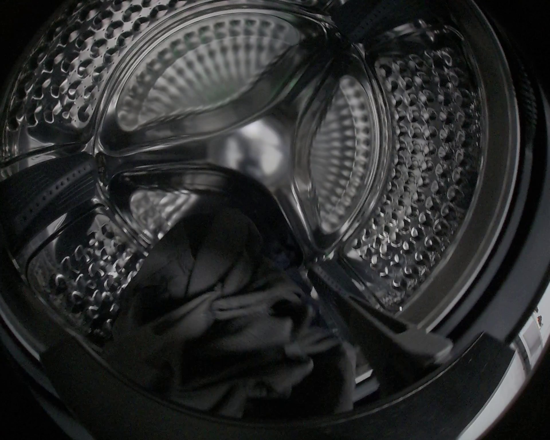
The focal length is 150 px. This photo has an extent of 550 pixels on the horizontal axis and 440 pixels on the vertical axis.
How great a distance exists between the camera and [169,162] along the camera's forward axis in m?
0.163

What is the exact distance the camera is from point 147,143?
0.146 meters

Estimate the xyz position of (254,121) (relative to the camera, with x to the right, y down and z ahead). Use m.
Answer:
(-0.023, -0.111, 0.150)

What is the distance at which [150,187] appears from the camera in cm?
17.2

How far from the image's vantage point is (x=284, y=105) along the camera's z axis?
0.500 feet

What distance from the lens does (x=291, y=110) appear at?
6.02 inches

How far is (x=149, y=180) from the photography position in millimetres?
168

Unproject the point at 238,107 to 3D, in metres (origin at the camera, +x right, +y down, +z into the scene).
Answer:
(-0.042, -0.132, 0.147)

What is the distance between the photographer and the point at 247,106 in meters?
0.148

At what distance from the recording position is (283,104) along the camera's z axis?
152mm

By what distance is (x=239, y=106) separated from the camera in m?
0.147
